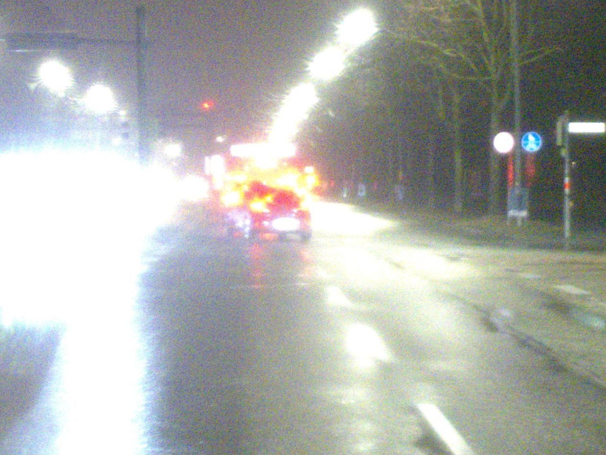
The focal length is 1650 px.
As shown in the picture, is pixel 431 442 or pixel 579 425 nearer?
pixel 431 442

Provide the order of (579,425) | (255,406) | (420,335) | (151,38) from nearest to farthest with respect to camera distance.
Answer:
(579,425) < (255,406) < (420,335) < (151,38)

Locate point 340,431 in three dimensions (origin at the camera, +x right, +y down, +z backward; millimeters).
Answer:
(237, 1293, -10594)

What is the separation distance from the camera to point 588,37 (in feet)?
181

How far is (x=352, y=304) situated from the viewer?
20.0 m

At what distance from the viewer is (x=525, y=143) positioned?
5287 centimetres

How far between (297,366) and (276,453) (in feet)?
14.3

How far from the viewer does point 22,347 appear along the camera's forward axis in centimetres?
1410

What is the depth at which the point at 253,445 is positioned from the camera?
9.95 m

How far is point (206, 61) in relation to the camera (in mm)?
42107

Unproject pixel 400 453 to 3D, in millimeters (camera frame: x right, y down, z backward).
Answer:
(567, 1306, -9644)

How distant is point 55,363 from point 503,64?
40269mm

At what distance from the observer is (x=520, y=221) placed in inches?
2081

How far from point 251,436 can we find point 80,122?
107ft

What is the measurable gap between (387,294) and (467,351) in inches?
290

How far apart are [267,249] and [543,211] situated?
13.7 meters

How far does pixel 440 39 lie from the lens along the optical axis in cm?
5736

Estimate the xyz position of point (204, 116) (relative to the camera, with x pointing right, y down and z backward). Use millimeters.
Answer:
(-2528, -2820, -42110)

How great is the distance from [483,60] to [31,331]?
39.0 metres

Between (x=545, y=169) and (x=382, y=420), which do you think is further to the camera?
(x=545, y=169)

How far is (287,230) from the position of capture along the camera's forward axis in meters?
42.1

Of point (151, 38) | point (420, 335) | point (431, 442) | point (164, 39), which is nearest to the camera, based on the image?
point (431, 442)
